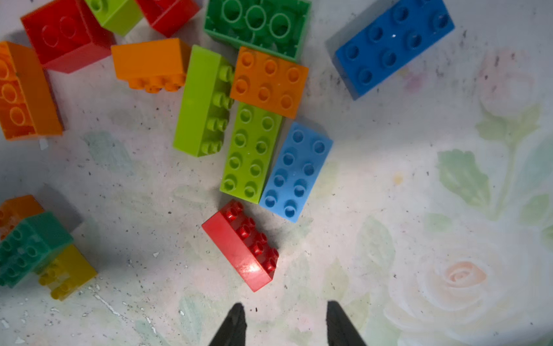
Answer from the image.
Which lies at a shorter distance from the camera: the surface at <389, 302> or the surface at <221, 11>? The surface at <221, 11> is nearer.
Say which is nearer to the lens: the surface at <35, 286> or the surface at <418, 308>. The surface at <418, 308> sits closer.
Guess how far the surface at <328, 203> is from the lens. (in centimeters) Close to 18.1 cm.
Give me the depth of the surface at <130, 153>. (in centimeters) Somewhere near 20.2 cm.
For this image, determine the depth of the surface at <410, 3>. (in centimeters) Looks like 13.6 cm.
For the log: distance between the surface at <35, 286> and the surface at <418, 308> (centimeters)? It's about 39.9 cm.
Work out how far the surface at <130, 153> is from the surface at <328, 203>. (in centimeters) I get 18.1 cm.
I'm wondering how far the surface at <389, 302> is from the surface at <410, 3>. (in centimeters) It's about 20.8 cm.
